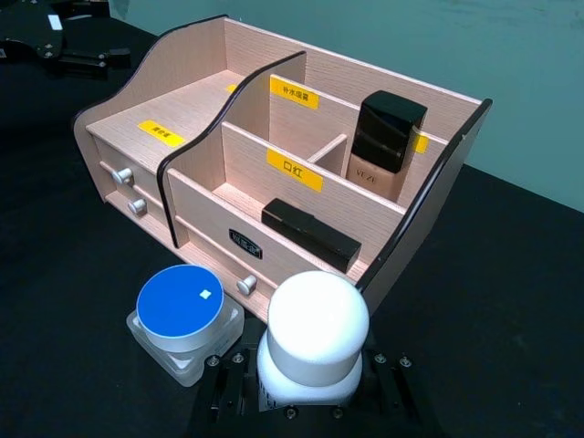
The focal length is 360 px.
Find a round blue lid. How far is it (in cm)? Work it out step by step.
Location: (181, 298)
Opposite edges: (138, 300), (223, 300)
Size in the image = 223 − 138 = 85 px
Real size ≈ 5.3 cm
Distance from the camera = focal length × real size ÷ size in the image = 360 × 5.3 ÷ 85 = 22.4 cm
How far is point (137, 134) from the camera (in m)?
0.304
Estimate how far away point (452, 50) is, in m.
0.399
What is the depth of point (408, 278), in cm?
31.1
